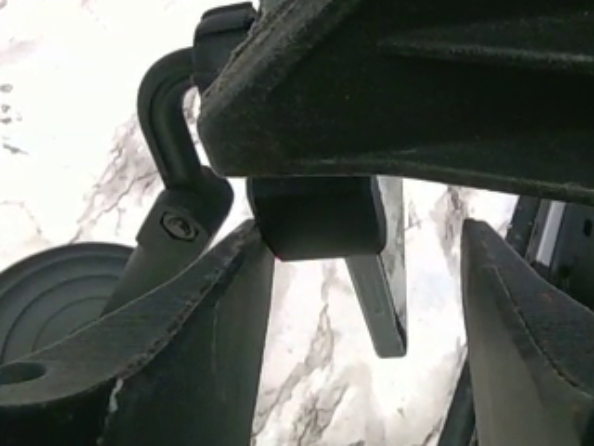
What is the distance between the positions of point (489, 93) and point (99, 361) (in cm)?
5.9

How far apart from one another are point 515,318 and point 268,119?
4.5 centimetres

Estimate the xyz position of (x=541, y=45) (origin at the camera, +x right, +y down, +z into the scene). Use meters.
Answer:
(0.030, -0.022, 0.086)

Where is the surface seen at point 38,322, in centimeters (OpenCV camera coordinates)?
(-10.1, 3.8, 30.9)

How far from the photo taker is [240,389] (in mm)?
124

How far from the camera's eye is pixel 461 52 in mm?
89

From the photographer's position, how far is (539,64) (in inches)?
3.39

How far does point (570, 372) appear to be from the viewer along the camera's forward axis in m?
0.072

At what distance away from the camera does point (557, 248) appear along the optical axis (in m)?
0.461

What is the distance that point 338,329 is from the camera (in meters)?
0.377

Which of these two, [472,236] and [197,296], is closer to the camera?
[197,296]

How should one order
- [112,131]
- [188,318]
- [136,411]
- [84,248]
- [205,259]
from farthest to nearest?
[112,131], [84,248], [205,259], [188,318], [136,411]

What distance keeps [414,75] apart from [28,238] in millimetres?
280

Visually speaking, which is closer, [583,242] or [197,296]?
[197,296]

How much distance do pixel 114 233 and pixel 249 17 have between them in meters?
0.224

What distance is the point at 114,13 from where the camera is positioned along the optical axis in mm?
421

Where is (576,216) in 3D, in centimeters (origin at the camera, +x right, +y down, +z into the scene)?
(19.0, -0.4, 47.8)

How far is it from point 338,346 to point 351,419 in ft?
0.117

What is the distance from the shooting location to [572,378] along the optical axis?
70 millimetres

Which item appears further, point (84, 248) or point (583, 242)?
point (583, 242)

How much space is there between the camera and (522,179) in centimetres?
10.1

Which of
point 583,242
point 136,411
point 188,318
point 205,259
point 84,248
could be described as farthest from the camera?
point 583,242

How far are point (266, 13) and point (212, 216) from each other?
0.104 m
